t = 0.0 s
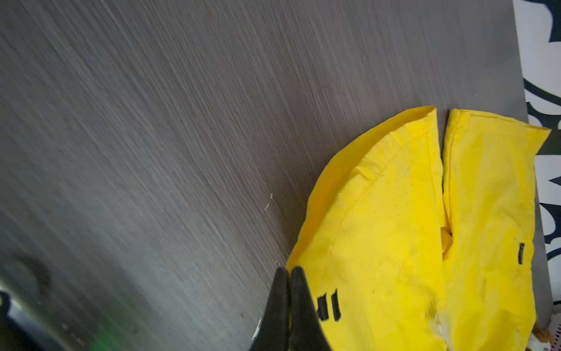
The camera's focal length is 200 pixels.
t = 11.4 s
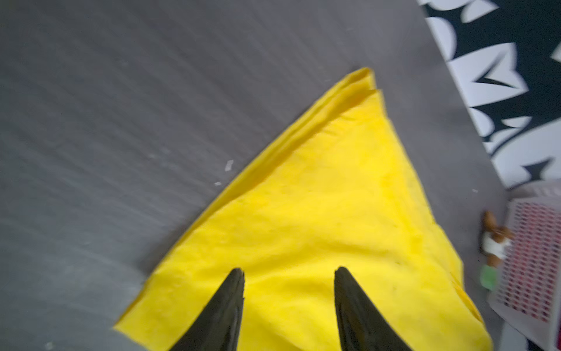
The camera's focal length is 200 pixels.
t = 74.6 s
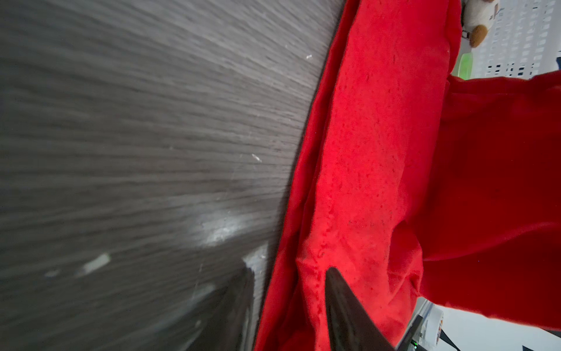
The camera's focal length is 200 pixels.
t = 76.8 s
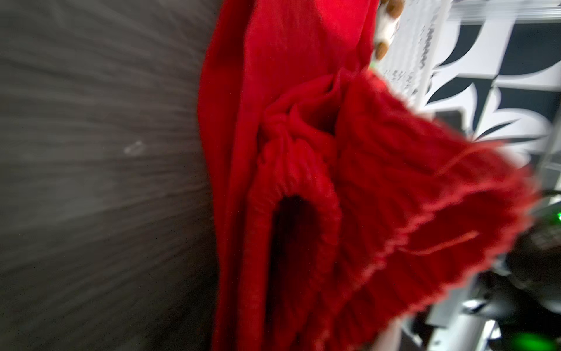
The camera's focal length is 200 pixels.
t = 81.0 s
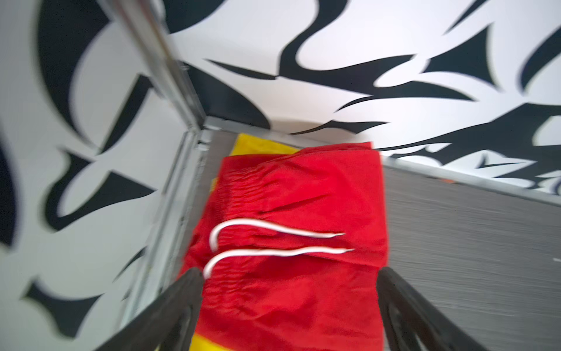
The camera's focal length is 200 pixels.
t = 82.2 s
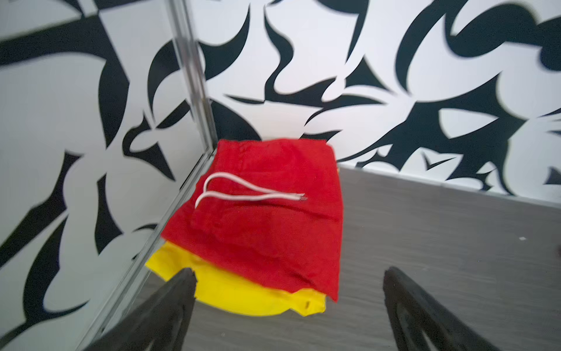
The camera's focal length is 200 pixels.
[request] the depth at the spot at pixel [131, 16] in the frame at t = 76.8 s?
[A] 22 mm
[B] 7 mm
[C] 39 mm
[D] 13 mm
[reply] [C]
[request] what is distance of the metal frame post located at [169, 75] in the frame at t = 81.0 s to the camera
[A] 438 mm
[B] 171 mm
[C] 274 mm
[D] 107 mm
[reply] [C]
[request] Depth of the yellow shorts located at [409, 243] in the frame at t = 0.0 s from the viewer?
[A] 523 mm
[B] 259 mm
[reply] [B]
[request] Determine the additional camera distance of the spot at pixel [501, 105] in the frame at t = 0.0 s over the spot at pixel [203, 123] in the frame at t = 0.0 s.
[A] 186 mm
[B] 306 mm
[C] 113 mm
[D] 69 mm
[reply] [A]
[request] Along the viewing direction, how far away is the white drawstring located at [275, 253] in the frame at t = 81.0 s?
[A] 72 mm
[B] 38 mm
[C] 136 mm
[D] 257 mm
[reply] [D]
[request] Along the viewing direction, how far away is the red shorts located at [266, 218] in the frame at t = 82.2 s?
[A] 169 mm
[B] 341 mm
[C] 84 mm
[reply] [B]
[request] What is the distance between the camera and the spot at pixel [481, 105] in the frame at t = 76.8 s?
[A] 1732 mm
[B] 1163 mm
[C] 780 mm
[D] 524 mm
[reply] [D]
